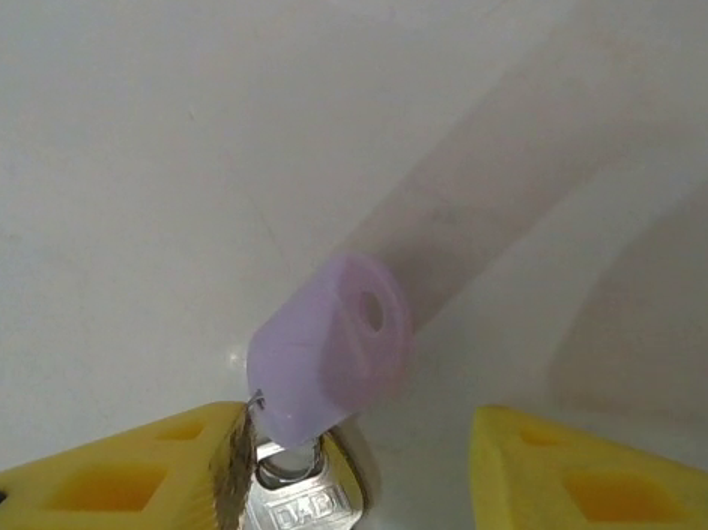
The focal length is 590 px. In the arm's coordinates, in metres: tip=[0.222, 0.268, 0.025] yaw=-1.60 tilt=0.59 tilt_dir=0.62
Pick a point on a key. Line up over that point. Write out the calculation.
Key: at (308, 509)
Spot straight below the gripper: (388, 406)
Gap right in the image ≈ -0.015 m
Gap up in the image ≈ -0.022 m
Image right, in the arm's axes = (cos(yaw), sin(yaw)) = (cos(-1.60), sin(-1.60)) = (-0.029, -1.000)
Image up, in the arm's axes = (-sin(yaw), cos(yaw)) = (1.000, -0.029)
Move = gap right × image right + gap up × image up = -0.015 × (-0.029, -1.000) + (-0.022) × (1.000, -0.029) = (-0.022, 0.016) m
New position = tip + move = (0.222, 0.268) + (-0.022, 0.016) = (0.200, 0.284) m
Length of the move = √((-0.022)² + 0.016²) = 0.027 m
Lined up to begin with (within 0.02 m)? 0.027 ≥ 0.02, so no
